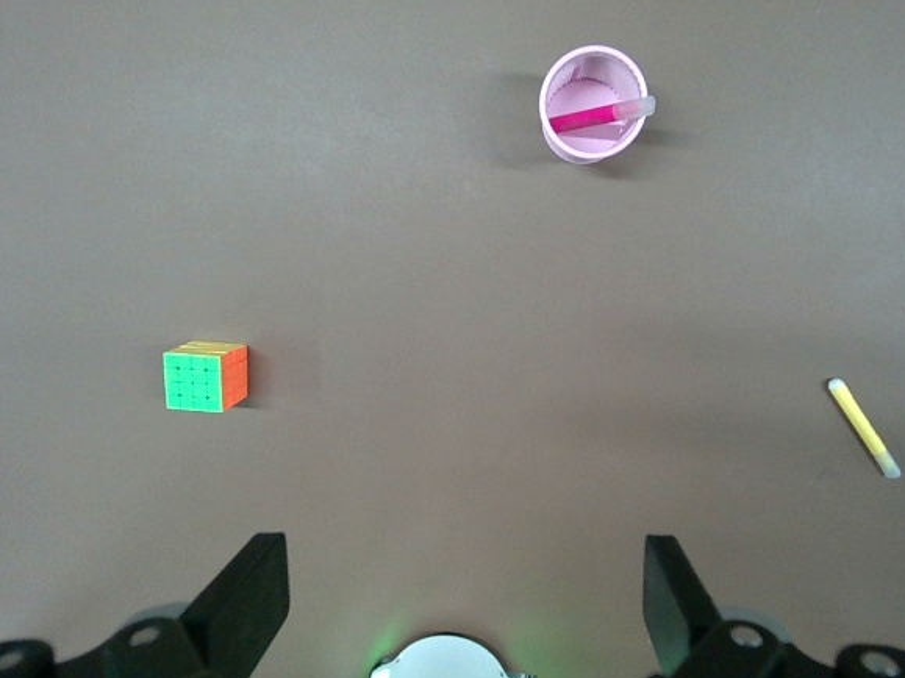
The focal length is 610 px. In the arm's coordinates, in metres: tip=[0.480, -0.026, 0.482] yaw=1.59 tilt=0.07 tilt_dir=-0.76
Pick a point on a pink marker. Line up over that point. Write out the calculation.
Pink marker: pixel (630, 110)
Going straight down, the gripper lands at: (519, 338)
Offset right in the picture ≈ 0.099 m
Offset up in the picture ≈ 0.204 m
Picture right, in the arm's axes = (cos(yaw), sin(yaw)) = (cos(1.59), sin(1.59)) = (-0.019, 1.000)
Picture up, in the arm's axes = (-sin(yaw), cos(yaw)) = (-1.000, -0.019)
Move = offset right * picture right + offset up * picture up = 0.099 * (-0.019, 1.000) + 0.204 * (-1.000, -0.019) = (-0.206, 0.095) m
Target = tip + move = (0.480, -0.026) + (-0.206, 0.095) = (0.274, 0.069) m
Length of the move = sqrt((-0.206)^2 + 0.095^2) = 0.227 m
Lined up before moving (within 0.02 m)? 0.227 >= 0.02, so no
